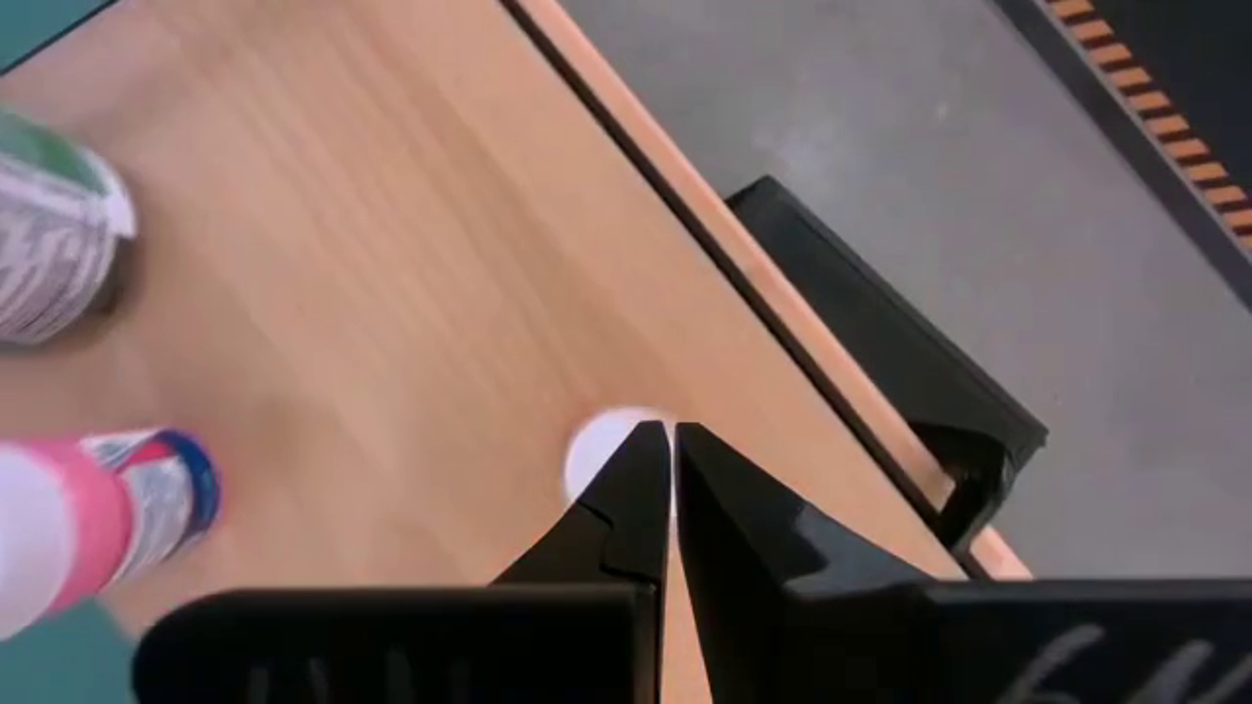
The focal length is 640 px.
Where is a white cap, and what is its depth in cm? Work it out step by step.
Pixel: (36, 521)
Endpoints: (38, 460), (38, 616)
Size in the image = 616 − 460 = 156 px
Real size ≈ 2.9 cm
Distance from the camera = focal length × real size / size in the image = 640 × 2.9 / 156 = 11.9 cm
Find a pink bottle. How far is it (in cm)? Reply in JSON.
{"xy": [110, 497], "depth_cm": 13.2}
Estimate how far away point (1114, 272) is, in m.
1.281
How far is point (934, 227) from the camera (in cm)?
124.7
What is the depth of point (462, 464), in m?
0.186
